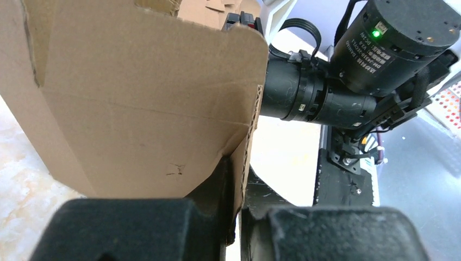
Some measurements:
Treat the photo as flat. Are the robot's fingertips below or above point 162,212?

The robot's fingertips appear above point 162,212 in the photo.

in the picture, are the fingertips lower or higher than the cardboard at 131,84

The fingertips are lower in the picture.

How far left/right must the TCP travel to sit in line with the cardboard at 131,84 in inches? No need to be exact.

For the cardboard at 131,84: 2 inches to the left.

